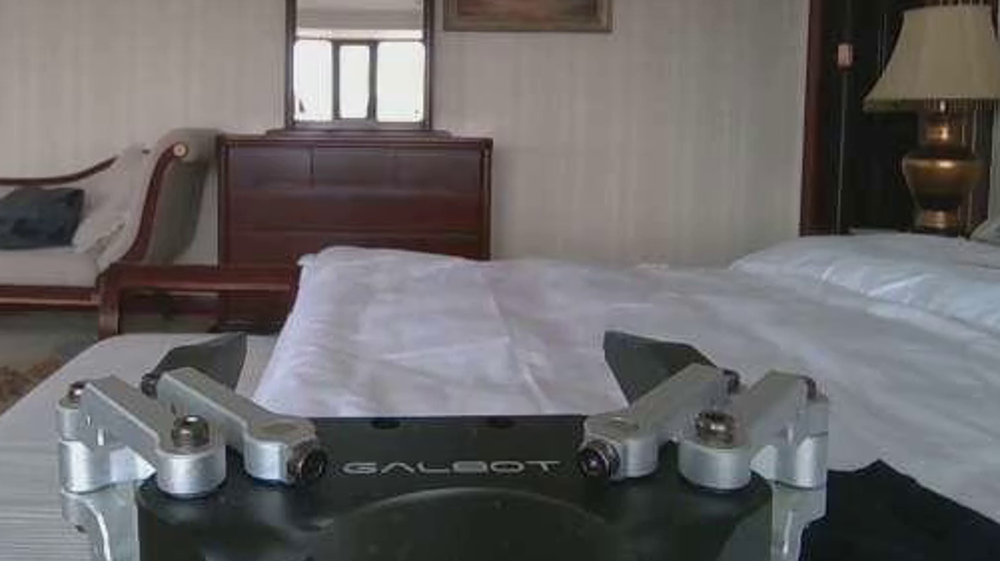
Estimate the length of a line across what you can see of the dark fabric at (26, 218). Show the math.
Actual size ~ 26.7 cm
Opposite edges: (26, 186), (26, 248)
Size in pixels = 248 - 186 = 62 px
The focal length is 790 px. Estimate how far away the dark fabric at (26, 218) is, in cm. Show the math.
Distance from the camera = focal length * actual size / size in pixels = 790 * 26.7 / 62 = 340.2 cm
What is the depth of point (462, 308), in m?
1.236
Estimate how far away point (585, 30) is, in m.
3.754
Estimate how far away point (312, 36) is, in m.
3.710
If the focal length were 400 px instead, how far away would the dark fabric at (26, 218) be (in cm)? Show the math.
Distance from the camera = focal length * actual size / size in pixels = 400 * 26.7 / 62 = 172.3 cm
